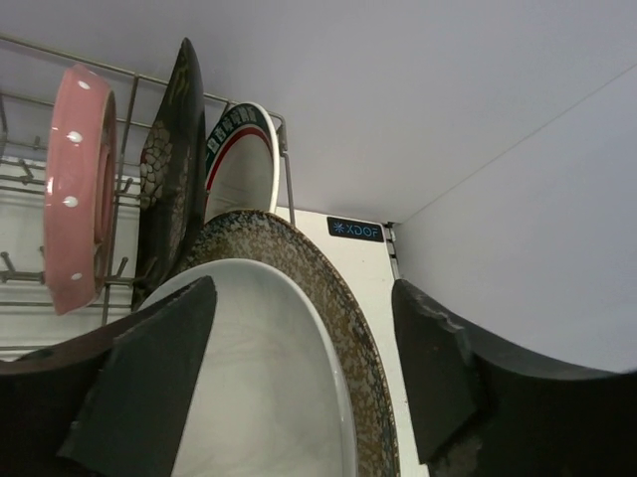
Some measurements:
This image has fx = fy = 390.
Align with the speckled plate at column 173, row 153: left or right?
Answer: left
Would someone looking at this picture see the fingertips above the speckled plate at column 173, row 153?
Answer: no
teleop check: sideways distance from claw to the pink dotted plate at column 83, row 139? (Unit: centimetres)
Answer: left: 14.1
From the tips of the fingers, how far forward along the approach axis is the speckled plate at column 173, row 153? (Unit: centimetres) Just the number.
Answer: 18.5
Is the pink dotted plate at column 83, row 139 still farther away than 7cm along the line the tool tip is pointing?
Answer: yes
